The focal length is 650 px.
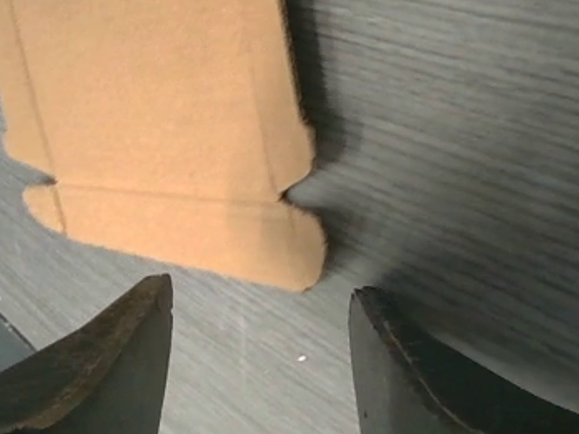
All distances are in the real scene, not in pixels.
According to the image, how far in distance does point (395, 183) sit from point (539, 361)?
0.04 metres

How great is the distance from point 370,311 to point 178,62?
0.09 meters

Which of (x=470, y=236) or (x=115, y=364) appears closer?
(x=115, y=364)

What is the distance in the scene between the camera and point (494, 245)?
4.90 inches

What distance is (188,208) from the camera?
18.9 centimetres

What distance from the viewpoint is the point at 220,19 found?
0.16 meters

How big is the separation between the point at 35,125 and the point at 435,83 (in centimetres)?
16.9

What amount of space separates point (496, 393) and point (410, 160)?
5.9 cm

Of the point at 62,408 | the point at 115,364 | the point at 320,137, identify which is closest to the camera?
the point at 62,408

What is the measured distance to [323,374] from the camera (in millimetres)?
172

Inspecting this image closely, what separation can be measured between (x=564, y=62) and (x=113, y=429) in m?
0.09

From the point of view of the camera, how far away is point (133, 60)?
186 mm

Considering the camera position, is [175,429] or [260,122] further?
[175,429]

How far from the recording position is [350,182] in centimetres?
14.5

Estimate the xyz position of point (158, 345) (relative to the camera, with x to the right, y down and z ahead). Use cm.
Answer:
(-2.7, 2.6, 13.4)

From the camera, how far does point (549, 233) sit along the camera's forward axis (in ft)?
0.38

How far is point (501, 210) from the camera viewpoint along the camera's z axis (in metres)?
0.12

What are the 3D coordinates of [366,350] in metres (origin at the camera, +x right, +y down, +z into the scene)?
(0.014, 0.025, 0.121)

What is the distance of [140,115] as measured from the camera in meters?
0.19

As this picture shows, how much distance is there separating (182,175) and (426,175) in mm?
81

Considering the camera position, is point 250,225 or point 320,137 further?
point 250,225

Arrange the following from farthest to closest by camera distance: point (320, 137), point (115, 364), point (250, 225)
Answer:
1. point (250, 225)
2. point (320, 137)
3. point (115, 364)

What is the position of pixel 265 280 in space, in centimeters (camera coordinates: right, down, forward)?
(-0.7, 1.7, 17.6)
